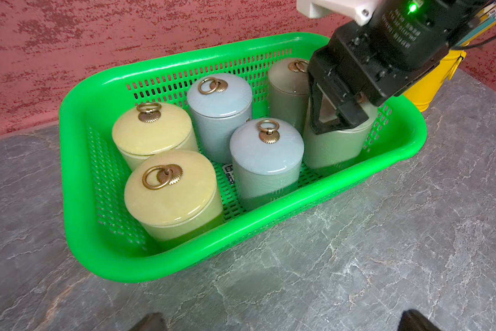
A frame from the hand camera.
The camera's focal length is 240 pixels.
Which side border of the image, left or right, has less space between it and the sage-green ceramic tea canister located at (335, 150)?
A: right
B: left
A
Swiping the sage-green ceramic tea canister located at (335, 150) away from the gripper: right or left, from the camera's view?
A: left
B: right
B
